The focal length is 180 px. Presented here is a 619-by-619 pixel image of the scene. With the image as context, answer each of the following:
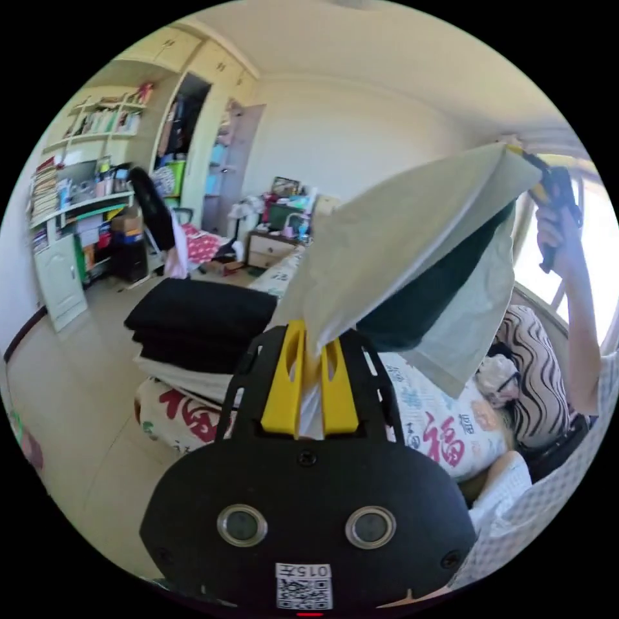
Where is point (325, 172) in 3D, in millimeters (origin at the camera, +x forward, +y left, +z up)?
(1893, -192, 1715)

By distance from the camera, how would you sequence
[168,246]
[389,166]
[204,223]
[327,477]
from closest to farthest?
[327,477], [168,246], [389,166], [204,223]

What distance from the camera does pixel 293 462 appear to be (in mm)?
43

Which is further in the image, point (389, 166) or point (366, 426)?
point (389, 166)

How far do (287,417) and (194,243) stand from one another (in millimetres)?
985

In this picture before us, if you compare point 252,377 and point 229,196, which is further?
point 229,196

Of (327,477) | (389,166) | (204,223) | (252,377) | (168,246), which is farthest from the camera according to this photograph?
(204,223)

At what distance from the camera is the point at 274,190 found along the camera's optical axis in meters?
2.012

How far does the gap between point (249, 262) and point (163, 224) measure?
140.1 cm

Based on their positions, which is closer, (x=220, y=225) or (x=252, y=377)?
(x=252, y=377)

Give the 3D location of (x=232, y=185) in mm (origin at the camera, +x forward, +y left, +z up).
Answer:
(1967, 1025, 1648)

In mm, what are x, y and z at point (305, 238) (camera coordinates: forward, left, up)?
(1895, 46, 770)

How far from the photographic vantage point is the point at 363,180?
1.877 m

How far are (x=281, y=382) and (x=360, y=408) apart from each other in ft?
0.117

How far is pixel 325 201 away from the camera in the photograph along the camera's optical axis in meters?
2.005

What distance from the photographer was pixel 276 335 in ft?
0.339

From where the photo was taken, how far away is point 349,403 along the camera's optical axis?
6.6 cm

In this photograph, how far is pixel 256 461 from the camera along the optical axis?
0.042 m

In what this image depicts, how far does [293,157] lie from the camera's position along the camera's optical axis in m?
1.826

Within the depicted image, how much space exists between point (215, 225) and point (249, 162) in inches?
39.14

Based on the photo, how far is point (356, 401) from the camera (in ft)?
0.220

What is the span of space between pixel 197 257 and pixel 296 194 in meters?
1.643

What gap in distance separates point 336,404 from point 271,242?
197.3 cm
